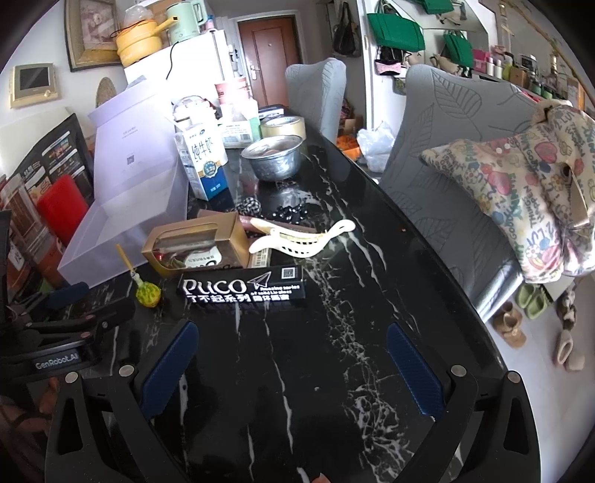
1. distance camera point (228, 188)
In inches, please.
14.4 in
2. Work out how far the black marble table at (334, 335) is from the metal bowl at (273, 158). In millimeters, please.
250 mm
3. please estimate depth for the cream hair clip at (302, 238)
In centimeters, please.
22.1 cm
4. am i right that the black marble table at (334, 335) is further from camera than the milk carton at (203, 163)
no
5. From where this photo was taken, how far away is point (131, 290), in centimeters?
23.6 cm
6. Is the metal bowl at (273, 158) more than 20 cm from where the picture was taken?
yes
